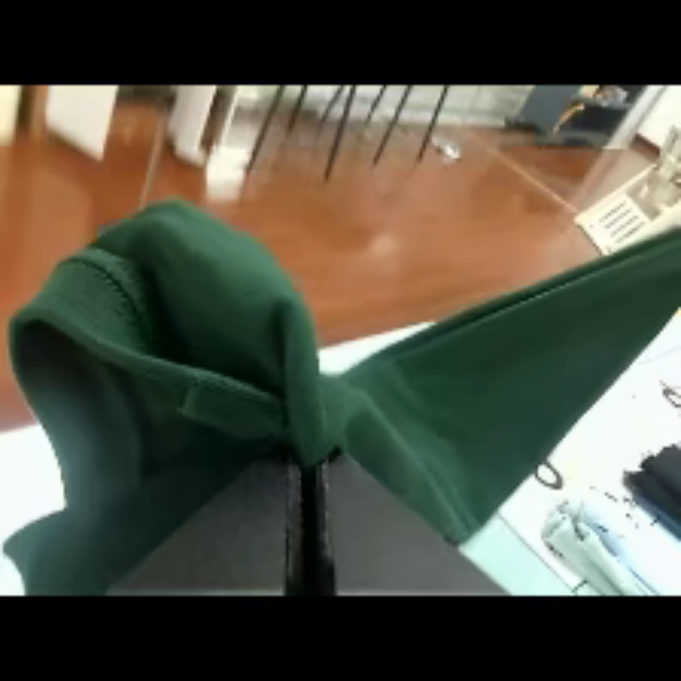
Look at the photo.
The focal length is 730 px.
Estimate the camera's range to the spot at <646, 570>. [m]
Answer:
1.093 meters
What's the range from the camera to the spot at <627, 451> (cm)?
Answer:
133.7 centimeters
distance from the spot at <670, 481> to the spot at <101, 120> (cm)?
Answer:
244.2 centimeters
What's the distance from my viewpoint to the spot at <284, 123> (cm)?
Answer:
385.6 centimeters
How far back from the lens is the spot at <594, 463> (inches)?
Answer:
49.8 inches
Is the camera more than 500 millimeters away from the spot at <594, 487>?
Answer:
Yes
